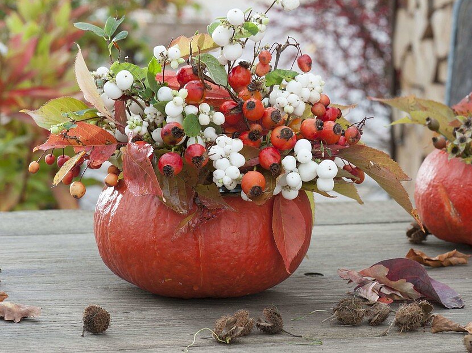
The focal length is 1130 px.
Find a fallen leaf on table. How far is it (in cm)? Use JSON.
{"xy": [400, 283], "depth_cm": 90.7}
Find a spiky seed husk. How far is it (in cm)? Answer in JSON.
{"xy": [413, 315], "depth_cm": 85.0}
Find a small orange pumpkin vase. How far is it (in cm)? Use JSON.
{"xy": [195, 251], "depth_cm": 87.1}
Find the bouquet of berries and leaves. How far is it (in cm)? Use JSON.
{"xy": [210, 121], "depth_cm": 84.3}
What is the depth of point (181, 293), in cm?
89.5
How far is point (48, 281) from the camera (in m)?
0.951
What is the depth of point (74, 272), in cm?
97.7
